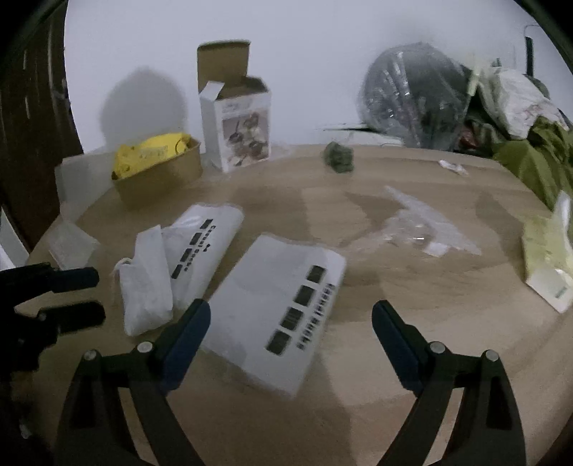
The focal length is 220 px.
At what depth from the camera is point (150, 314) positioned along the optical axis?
0.136 m

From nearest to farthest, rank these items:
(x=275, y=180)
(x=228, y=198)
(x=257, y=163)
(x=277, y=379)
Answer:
(x=277, y=379)
(x=228, y=198)
(x=275, y=180)
(x=257, y=163)

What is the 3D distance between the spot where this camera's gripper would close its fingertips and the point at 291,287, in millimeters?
48

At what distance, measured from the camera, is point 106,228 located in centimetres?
25.3

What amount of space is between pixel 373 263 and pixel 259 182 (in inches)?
7.81

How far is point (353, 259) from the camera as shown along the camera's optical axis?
0.640 ft

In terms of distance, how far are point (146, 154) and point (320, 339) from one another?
35.3 centimetres

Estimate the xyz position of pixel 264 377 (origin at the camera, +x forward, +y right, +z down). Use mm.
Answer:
(123, -16, 91)

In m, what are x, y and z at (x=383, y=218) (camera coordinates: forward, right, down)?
(0.236, 0.108, -0.024)

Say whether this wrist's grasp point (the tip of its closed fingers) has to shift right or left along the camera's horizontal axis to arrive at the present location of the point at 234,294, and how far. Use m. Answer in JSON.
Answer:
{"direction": "left", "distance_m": 0.047}

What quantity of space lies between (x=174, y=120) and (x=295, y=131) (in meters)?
0.373

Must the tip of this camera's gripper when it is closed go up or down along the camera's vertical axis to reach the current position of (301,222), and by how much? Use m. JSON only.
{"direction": "up", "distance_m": 0.054}

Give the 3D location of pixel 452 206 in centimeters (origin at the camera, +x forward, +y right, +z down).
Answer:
(24.7, 23.3, -4.7)

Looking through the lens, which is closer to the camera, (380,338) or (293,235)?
(380,338)

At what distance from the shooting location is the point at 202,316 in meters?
0.099

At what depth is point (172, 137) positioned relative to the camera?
0.312 metres

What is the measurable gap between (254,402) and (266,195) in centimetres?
23.5

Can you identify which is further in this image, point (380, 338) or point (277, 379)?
point (277, 379)

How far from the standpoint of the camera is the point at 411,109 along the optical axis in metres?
0.488

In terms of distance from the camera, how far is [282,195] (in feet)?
0.917

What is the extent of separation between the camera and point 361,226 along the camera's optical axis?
8.99 inches

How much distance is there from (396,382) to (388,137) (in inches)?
27.27

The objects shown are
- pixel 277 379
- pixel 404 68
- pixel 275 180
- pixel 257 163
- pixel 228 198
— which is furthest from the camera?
pixel 404 68

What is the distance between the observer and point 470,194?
0.887 feet

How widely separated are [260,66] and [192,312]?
63.5 centimetres

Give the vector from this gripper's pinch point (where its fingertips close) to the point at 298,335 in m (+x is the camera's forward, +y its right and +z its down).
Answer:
(0.017, 0.005, 0.032)

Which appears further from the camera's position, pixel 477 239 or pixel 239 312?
pixel 477 239
